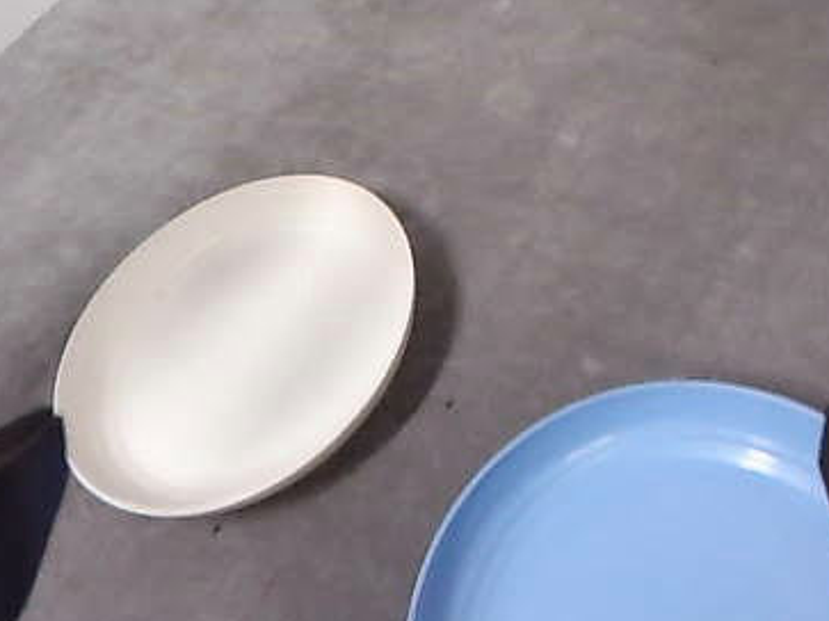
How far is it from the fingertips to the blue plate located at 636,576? Approximately 30.1cm
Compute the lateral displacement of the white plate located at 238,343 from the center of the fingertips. Left: 10.8cm
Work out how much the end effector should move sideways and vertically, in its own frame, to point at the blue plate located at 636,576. Right: 7.3cm, then down: 20.6cm
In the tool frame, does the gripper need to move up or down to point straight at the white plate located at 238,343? Down
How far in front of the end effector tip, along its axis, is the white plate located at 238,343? Approximately 37.5cm
